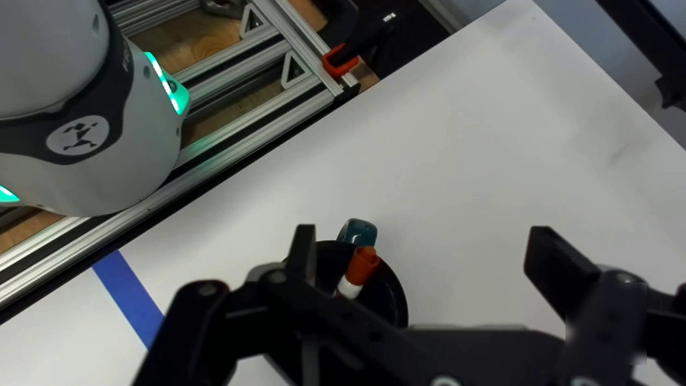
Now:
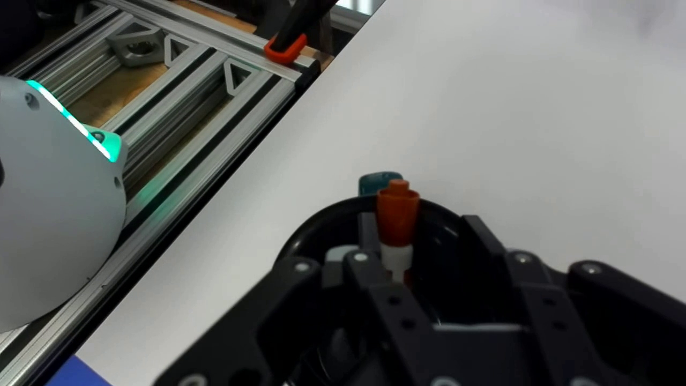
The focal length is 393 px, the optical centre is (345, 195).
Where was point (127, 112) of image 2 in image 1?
[197, 68]
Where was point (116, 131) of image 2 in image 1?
[184, 83]
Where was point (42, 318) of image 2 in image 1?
[101, 217]
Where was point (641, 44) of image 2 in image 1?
[604, 171]
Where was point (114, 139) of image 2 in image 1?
[183, 93]
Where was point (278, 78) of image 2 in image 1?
[324, 87]
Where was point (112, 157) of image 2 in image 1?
[179, 111]
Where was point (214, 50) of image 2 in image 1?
[282, 38]
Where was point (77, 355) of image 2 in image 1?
[119, 250]
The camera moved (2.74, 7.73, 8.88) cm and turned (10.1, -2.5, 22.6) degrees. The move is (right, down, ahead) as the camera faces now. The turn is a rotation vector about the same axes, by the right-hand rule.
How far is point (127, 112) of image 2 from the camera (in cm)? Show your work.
Match in image 1: (197, 68)
Lens distortion: small
With the camera's turn undone = (197, 68) rotated by (-10.1, 2.5, -22.6) degrees = (197, 200)
Disparity in y = 200 − 112 = 88 px
Pixels from centre = 200 − 195 = 5 px
Depth = (focal length × move down − pixels from centre × move ahead) / disparity = (393 × 7.73 − 5 × 8.88) / 88 = (3037.89 − 44.4) / 88 = 2993.49 / 88 = 34.0 cm
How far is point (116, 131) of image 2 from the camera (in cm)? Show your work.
Match in image 1: (184, 83)
Lens distortion: small
With the camera's turn undone = (184, 83) rotated by (-10.1, 2.5, -22.6) degrees = (190, 218)
Disparity in y = 218 − 131 = 87 px
Pixels from centre = 218 − 195 = 23 px
Depth = (focal length × move down − pixels from centre × move ahead) / disparity = (393 × 7.73 − 23 × 8.88) / 87 = (3037.89 − 204.24) / 87 = 2833.65 / 87 = 32.6 cm
